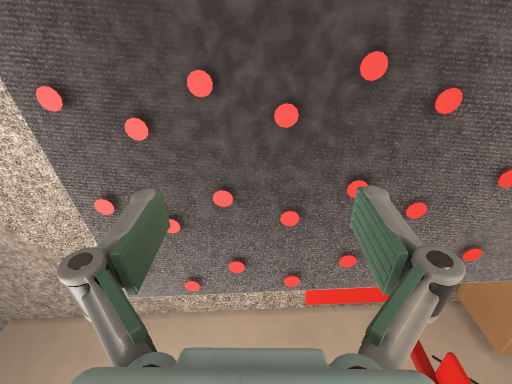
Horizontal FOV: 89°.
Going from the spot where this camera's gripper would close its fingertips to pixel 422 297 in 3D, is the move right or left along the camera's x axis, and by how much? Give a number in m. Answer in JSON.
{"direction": "right", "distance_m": 0.051}

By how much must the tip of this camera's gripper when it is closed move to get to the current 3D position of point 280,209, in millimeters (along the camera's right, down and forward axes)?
(66, 41, 583)

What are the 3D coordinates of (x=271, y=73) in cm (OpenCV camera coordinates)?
(3.2, -24.1, 53.2)

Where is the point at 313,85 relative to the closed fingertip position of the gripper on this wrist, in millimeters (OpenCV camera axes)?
(118, -228, 407)

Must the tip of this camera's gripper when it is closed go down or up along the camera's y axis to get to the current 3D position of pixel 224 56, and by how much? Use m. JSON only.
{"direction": "up", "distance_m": 0.275}

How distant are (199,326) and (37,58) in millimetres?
2082

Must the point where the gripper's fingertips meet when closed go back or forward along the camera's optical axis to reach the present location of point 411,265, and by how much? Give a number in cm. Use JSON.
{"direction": "back", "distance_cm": 4.5}

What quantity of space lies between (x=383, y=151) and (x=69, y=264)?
656mm

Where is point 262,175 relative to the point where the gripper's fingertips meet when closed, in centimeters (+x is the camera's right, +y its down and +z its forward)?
(1.5, -4.9, 52.6)

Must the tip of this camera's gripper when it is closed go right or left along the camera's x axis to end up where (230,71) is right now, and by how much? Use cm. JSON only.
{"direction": "left", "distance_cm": 5.3}

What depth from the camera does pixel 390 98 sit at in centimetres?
55.5

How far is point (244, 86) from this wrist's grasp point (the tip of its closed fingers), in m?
0.47

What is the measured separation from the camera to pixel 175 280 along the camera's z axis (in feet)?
2.92

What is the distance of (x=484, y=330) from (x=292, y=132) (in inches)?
84.01

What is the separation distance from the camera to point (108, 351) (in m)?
0.07

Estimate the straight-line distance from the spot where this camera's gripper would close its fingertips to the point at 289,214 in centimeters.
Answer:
57.2

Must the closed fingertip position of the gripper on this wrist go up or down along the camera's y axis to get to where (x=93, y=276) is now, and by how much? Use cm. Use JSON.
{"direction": "down", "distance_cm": 2.1}

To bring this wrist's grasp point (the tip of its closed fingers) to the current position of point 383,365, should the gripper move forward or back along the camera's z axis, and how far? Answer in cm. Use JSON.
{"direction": "back", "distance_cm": 6.8}

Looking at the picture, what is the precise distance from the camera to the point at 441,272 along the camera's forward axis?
0.08 m

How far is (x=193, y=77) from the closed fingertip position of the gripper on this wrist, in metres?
0.46
